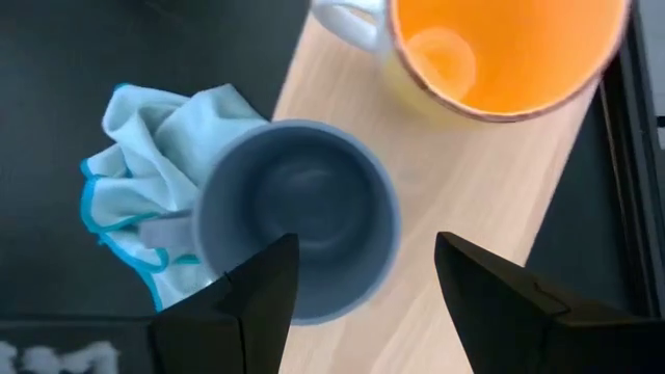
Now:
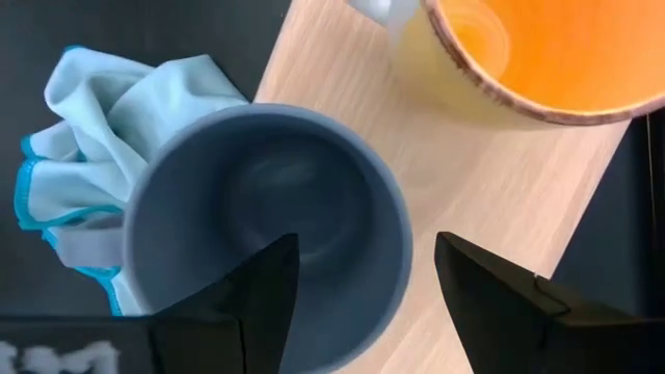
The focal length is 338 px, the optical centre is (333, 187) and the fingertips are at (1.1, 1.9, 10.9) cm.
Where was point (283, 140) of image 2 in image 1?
[299, 148]
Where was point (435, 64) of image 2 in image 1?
[408, 87]
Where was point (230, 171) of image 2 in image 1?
[258, 176]
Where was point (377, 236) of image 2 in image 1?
[376, 229]
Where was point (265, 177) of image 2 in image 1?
[285, 179]
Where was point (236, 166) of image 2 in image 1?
[262, 172]
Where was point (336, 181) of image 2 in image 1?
[343, 178]
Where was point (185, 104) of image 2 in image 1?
[215, 126]
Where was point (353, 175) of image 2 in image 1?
[357, 175]
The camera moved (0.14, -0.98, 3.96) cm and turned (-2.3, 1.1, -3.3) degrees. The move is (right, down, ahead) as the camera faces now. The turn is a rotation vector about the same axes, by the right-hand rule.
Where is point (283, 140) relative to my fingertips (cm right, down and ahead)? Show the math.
In image 1: (299, 148)
Lens distortion: small
Corrected for the turn = (299, 148) rotated by (2.3, -1.1, 3.3) degrees = (295, 132)
Shift in x = 295 - 283 = 12 px
Pixels from centre = 295 - 333 = -38 px
Depth = (focal length × move right - pixels from centre × move ahead) / shift = (338 × 0.14 - (-38) × 3.96) / 12 = (47.32 - (-150.48)) / 12 = 197.8 / 12 = 16.5 cm
Right of the camera = (x - centre x) × depth / focal length = (283 - 333) × 16.5 / 338 = -2.4 cm
Down from the camera = (y - centre y) × depth / focal length = (140 - 187) × 16.5 / 338 = -2.3 cm
From the fingertips = (right, down, depth) - fingertips = (-2.4, -2.3, 16.5) - (1.1, 1.9, 10.9) = (-3.5, -4.2, 5.6) cm
Is that point where the fingertips would close? no
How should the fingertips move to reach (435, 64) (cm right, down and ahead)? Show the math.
In image 1: (408, 87)
Lens distortion: small
Corrected for the turn = (408, 87) rotated by (2.3, -1.1, 3.3) degrees = (408, 77)
Shift in x = 408 - 435 = -27 px
Pixels from centre = 408 - 333 = 75 px
Depth = (focal length × move right - pixels from centre × move ahead) / shift = (338 × 0.14 - 75 × 3.96) / (-27) = (47.32 - 297) / (-27) = -249.68 / (-27) = 9.2 cm
Right of the camera = (x - centre x) × depth / focal length = (435 - 333) × 9.2 / 338 = 2.8 cm
Down from the camera = (y - centre y) × depth / focal length = (64 - 187) × 9.2 / 338 = -3.3 cm
From the fingertips = (right, down, depth) - fingertips = (2.8, -3.3, 9.2) - (1.1, 1.9, 10.9) = (1.7, -5.2, -1.7) cm
Is that point where the fingertips would close? no
